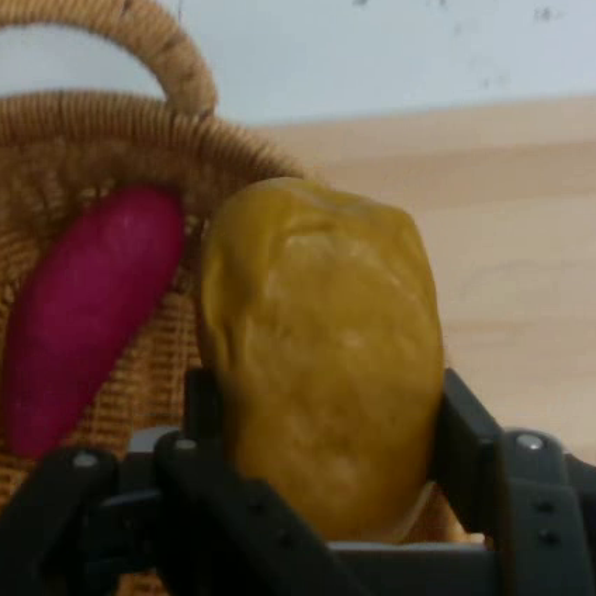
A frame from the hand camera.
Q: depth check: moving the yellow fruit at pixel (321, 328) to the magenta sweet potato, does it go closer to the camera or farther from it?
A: farther
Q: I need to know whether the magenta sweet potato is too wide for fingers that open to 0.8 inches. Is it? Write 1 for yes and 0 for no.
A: 1
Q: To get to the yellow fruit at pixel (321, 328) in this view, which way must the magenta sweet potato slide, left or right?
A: right
